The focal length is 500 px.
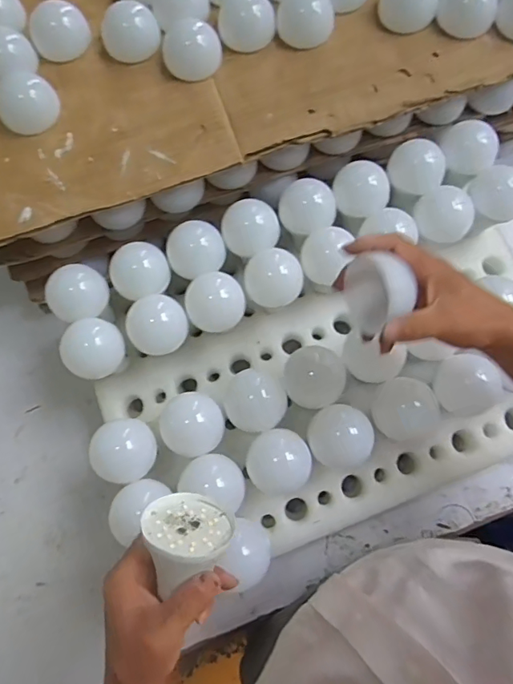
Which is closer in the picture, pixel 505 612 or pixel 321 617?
pixel 505 612

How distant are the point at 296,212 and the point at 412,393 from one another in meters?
0.240

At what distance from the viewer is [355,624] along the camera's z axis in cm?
36.9

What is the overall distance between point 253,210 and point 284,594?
0.462m

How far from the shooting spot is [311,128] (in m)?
0.551

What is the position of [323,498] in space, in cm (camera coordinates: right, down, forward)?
(7.7, 18.1, 57.4)

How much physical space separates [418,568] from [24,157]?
22.08 inches

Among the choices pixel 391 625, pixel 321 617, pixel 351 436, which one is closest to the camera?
pixel 391 625

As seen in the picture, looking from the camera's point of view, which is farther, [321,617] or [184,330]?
[184,330]

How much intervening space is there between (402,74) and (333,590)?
0.547 m

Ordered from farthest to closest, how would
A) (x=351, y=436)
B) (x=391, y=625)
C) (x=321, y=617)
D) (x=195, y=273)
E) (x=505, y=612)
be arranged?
(x=195, y=273)
(x=351, y=436)
(x=321, y=617)
(x=391, y=625)
(x=505, y=612)

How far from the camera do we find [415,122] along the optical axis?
0.613m

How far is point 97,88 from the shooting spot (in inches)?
22.34

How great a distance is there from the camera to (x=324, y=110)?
0.557 m

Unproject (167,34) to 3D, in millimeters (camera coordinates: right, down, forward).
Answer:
(-102, -351, 567)

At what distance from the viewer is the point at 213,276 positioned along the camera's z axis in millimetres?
549

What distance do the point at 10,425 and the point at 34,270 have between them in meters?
0.209

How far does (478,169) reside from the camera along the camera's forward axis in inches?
22.96

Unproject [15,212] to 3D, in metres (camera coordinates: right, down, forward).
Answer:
(-0.259, -0.139, 0.533)

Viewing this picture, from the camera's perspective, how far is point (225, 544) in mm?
345

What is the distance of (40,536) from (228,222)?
17.86 inches

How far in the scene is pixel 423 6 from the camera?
1.883 ft

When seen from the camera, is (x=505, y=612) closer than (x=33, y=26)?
Yes
